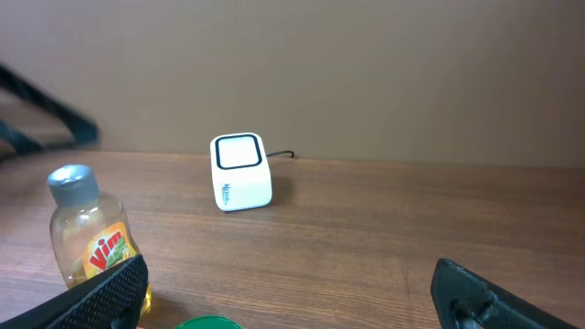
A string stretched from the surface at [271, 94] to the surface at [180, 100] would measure 20.5 cm.
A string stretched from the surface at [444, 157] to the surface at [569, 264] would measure 28.6 cm.
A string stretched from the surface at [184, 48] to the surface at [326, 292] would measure 52.6 cm.
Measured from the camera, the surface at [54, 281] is 35.4 cm away.
